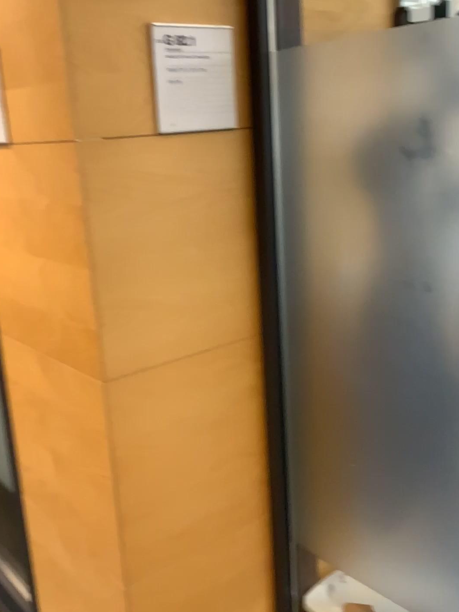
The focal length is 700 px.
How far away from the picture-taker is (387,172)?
55.6 inches

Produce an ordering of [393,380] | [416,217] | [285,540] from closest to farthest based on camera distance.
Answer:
[416,217]
[393,380]
[285,540]

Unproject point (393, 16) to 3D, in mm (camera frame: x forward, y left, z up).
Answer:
(1769, -413, 731)

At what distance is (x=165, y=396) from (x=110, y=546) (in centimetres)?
42

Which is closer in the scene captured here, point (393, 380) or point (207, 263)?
point (393, 380)

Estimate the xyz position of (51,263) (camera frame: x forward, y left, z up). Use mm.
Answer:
(1611, 413, 99)

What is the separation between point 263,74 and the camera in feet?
5.19

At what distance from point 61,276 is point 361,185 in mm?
710

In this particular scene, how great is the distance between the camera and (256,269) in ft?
5.50

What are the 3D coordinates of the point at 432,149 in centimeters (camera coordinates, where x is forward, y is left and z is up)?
(129, -37, 29)

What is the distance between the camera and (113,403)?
5.02 ft

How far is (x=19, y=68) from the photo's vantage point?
1431 millimetres

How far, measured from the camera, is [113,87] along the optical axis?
1.37 m

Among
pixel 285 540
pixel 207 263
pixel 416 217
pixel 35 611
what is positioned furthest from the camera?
pixel 35 611

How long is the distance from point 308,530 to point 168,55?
1220 millimetres

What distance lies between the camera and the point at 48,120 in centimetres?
146

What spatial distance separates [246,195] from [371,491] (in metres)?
0.74

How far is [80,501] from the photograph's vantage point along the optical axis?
177 centimetres

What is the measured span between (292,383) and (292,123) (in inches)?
24.8

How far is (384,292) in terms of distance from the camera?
147cm

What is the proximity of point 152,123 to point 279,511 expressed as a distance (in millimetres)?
1068

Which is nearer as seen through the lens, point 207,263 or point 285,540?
point 207,263

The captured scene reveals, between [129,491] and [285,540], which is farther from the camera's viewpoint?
[285,540]
